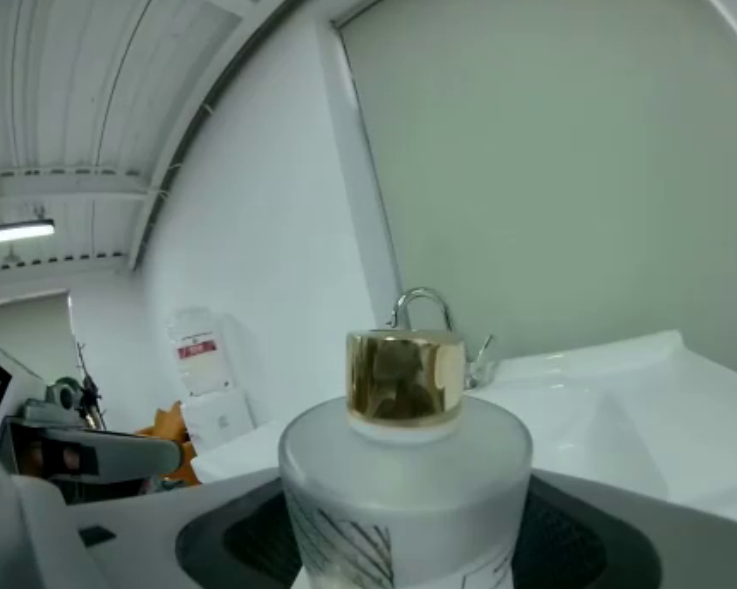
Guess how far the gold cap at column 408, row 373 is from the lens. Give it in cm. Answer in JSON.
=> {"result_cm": 5}
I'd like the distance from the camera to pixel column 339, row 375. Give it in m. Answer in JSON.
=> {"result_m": 0.90}
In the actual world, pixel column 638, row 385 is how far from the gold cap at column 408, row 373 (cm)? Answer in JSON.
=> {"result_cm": 56}
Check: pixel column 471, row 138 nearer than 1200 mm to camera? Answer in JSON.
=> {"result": true}
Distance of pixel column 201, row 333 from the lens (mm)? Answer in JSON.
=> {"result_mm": 1297}
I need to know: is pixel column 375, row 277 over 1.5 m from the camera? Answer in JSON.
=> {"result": false}
